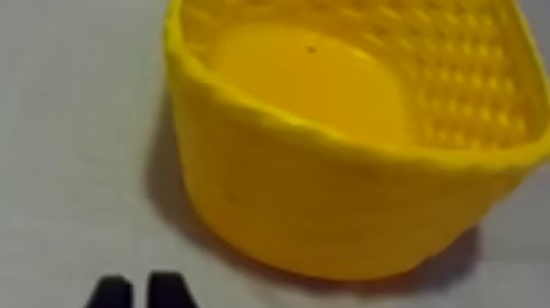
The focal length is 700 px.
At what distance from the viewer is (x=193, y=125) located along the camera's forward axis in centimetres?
26.7

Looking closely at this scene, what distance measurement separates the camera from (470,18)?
1.289 ft

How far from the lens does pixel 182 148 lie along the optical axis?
29.2 cm

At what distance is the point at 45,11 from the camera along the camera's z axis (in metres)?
0.402

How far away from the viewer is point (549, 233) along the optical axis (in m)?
0.393

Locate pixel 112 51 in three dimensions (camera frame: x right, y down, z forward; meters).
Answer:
(-0.093, -0.059, 0.393)

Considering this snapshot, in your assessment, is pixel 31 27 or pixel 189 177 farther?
pixel 31 27

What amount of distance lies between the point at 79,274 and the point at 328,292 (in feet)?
0.372

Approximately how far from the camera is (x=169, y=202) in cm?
33.1

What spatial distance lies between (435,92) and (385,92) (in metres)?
0.035

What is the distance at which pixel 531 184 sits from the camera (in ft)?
1.366

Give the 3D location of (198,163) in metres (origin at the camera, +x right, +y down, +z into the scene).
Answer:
(-0.031, 0.004, 0.283)

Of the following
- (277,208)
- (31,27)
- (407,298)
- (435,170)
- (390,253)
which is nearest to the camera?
(435,170)

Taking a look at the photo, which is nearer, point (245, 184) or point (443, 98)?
point (245, 184)

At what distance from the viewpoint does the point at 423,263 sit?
349 millimetres

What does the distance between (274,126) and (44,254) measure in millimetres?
124

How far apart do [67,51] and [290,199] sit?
0.184 meters

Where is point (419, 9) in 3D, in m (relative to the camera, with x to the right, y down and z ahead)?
(0.091, -0.087, 0.420)

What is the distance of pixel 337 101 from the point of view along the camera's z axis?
16.02 inches

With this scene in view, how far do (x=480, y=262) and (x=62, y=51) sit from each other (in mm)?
260

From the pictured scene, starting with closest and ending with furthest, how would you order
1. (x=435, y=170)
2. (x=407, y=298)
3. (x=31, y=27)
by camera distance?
1. (x=435, y=170)
2. (x=407, y=298)
3. (x=31, y=27)

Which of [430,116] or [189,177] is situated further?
[430,116]

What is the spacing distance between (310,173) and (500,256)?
0.168 m
